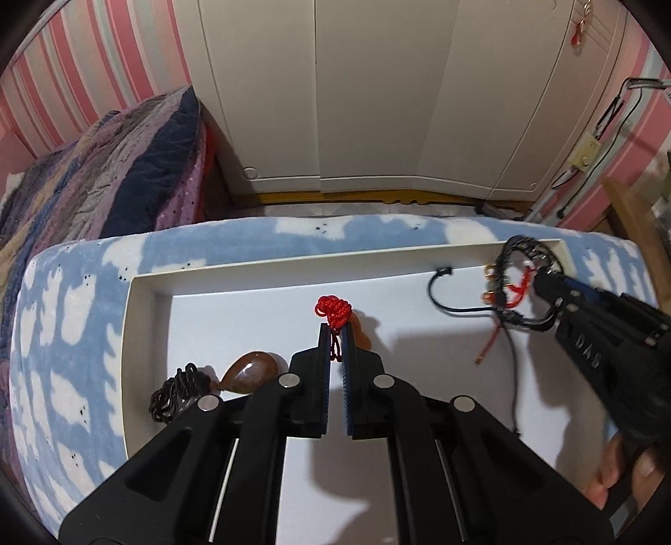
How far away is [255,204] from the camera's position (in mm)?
1121

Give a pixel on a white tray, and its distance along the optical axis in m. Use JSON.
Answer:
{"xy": [142, 293], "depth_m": 0.138}

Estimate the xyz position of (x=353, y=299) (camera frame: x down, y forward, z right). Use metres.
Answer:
(0.020, 0.166, 0.012)

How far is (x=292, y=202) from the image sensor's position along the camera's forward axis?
3.777ft

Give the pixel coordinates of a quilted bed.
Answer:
(104, 167)

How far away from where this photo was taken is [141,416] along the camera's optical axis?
0.348 ft

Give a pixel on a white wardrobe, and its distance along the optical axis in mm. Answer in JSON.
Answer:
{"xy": [357, 104], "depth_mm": 717}

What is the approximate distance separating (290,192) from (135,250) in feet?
3.115

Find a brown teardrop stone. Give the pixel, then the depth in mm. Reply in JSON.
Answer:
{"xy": [252, 370], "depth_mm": 134}

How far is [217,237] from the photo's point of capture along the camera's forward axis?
0.183 metres

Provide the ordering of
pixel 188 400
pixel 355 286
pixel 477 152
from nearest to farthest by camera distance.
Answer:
pixel 188 400
pixel 355 286
pixel 477 152

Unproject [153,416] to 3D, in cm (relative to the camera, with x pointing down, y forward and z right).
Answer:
(9.5, 11.3, -11.5)

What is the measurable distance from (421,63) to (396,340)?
813 millimetres

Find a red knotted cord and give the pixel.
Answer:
[333,311]

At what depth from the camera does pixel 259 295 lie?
16.4 cm

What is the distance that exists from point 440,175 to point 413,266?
100.6 cm

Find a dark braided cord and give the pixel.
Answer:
(177, 394)

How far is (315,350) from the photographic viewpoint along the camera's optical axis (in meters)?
0.098

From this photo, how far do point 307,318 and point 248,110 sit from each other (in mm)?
823

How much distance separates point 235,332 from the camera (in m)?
0.153

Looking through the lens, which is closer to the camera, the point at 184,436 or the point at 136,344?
the point at 184,436

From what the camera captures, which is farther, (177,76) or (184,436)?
(177,76)

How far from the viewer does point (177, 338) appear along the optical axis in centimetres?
14.8
